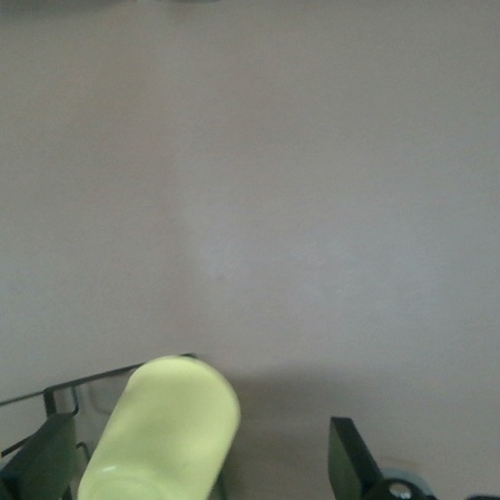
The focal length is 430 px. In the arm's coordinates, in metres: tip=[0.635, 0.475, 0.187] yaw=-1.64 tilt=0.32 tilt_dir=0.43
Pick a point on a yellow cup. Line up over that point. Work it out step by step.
Yellow cup: at (163, 451)
Spot straight below the gripper: (226, 407)
Offset right in the picture ≈ -0.018 m
Offset up in the picture ≈ -0.011 m
Picture right, in the arm's axes = (cos(yaw), sin(yaw)) = (cos(-1.64), sin(-1.64)) = (-0.069, -0.998)
Picture up, in the arm's axes = (-sin(yaw), cos(yaw)) = (0.998, -0.069)
Move = offset right × picture right + offset up × picture up = -0.018 × (-0.069, -0.998) + (-0.011) × (0.998, -0.069) = (-0.010, 0.019) m
Goal = tip + move = (0.635, 0.475) + (-0.010, 0.019) = (0.625, 0.494) m
Distance to move = √((-0.010)² + 0.019²) = 0.021 m
Lined up already (within 0.02 m)? 0.021 ≥ 0.02, so no
